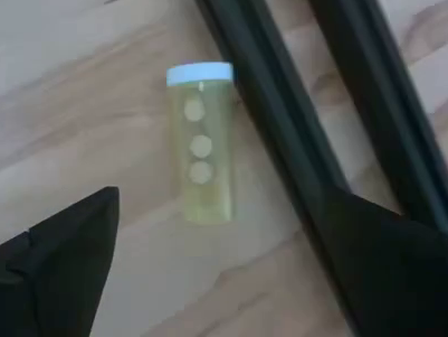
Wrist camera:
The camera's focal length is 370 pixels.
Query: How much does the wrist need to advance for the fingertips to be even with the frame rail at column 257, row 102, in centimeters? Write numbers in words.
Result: Six centimetres.
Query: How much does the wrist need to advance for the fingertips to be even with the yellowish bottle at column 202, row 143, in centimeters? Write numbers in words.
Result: Six centimetres.
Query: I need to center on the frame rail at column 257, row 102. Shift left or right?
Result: Right.
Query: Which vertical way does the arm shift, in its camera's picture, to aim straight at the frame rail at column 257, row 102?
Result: Up.
